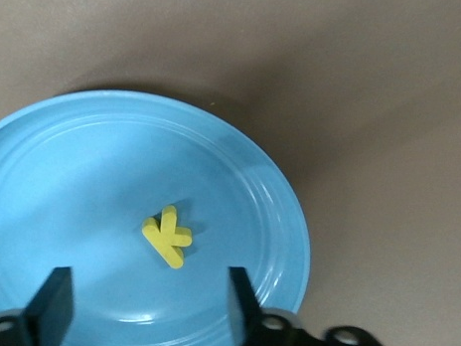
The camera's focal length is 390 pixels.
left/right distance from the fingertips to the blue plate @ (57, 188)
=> Left 5.3 cm
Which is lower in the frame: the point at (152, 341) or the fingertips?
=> The point at (152, 341)
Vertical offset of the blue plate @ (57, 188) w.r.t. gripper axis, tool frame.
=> Up 3.1 cm
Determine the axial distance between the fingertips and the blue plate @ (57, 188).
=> 4.7 cm
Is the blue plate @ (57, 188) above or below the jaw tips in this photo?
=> Above
